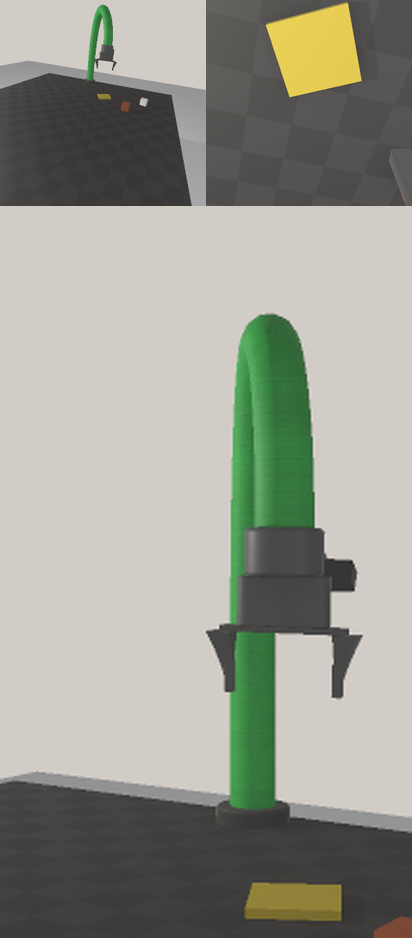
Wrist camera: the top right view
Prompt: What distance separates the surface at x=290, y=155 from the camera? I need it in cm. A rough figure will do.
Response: 36

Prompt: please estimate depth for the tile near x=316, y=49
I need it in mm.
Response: 282

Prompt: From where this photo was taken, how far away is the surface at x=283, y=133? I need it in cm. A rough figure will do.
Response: 34

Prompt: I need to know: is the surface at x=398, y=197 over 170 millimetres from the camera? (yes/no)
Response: Yes.

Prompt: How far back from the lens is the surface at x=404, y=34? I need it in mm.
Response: 282

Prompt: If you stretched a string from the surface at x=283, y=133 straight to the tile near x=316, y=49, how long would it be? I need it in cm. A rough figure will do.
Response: 12

